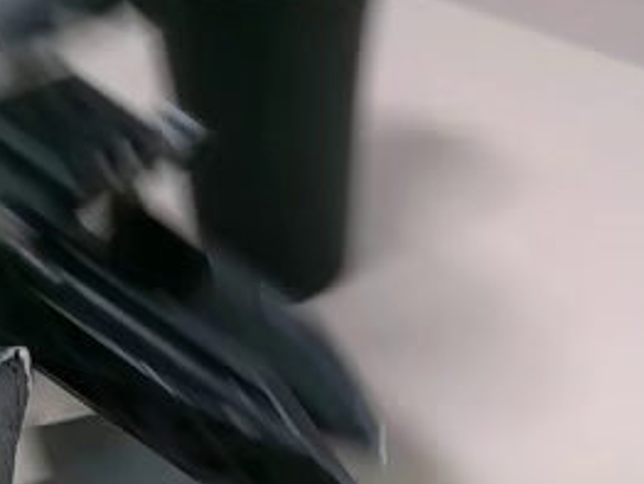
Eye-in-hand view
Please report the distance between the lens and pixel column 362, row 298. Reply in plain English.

About 35.1 centimetres from the camera.

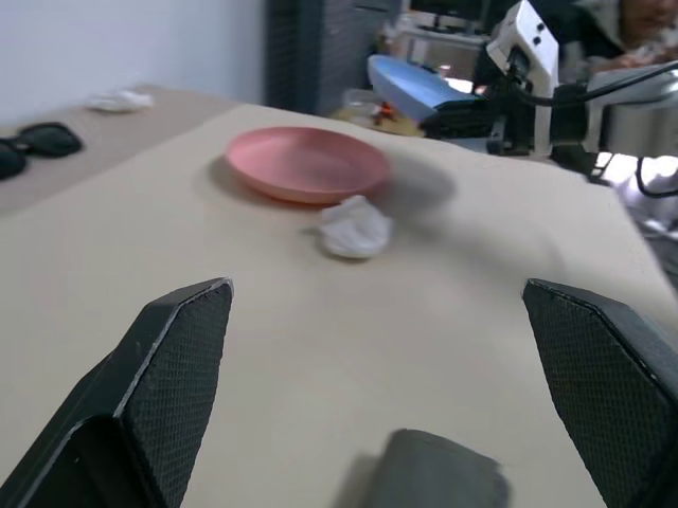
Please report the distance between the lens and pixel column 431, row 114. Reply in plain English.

About 39.2 centimetres from the camera.

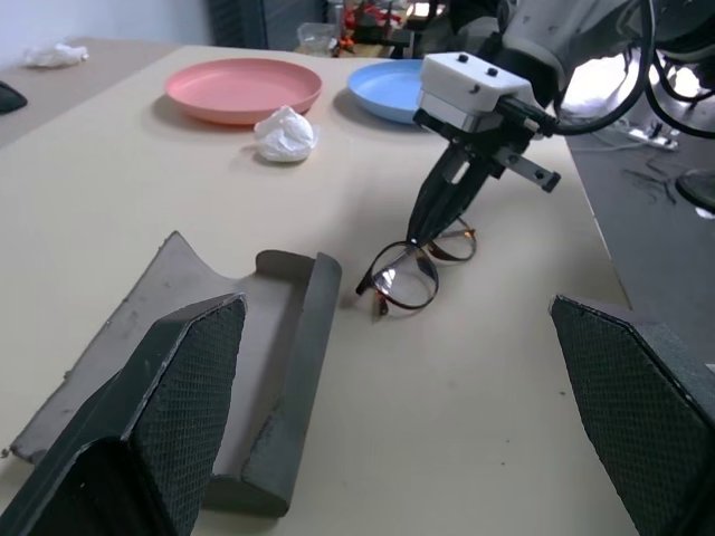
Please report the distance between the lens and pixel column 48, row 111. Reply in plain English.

About 52.6 centimetres from the camera.

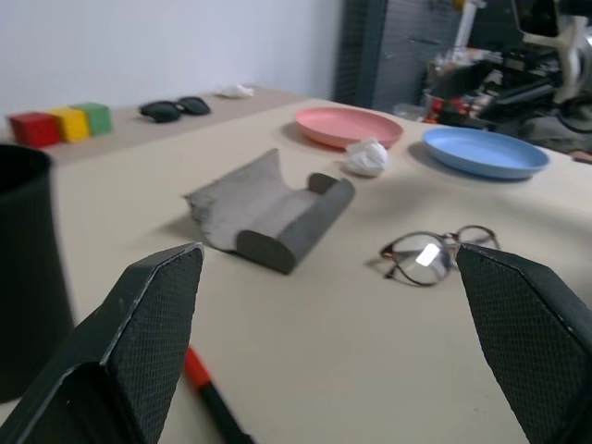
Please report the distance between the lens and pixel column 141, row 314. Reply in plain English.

About 6.5 centimetres from the camera.

